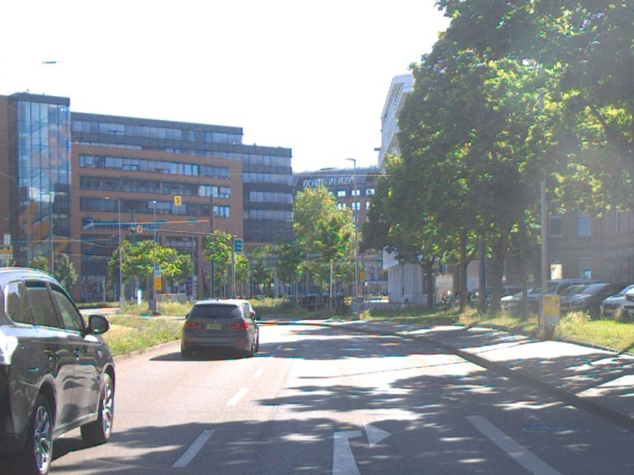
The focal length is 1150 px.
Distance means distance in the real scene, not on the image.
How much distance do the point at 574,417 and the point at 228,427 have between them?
457 centimetres

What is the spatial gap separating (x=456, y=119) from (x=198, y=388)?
24.6 metres

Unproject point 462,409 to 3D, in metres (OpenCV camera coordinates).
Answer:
(2.05, 2.31, 16.01)

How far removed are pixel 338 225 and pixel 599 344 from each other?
149 feet

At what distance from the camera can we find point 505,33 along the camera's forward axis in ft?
67.3

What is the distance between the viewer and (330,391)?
63.4 feet

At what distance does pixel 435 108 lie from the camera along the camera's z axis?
4429 cm

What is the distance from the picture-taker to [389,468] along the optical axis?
10437 mm

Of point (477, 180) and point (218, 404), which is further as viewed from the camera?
point (477, 180)

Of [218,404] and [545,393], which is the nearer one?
[218,404]

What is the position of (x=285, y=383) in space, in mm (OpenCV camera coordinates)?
(-563, 2552, 21027)

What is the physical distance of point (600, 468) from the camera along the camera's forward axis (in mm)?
10374

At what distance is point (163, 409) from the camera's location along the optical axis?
52.7 feet

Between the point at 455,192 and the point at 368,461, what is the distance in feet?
105

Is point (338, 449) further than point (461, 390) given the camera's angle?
No

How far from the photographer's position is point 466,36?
20.7m

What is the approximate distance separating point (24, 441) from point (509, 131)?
3419cm

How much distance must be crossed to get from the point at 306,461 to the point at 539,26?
44.8 feet

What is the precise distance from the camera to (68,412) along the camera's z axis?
10034 millimetres

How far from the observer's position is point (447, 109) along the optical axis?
44.3 metres

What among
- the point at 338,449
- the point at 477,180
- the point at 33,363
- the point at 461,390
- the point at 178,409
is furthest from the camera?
the point at 477,180

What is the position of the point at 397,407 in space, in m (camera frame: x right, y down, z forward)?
(1.15, 2.33, 16.38)

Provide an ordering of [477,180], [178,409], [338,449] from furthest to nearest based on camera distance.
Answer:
[477,180] → [178,409] → [338,449]
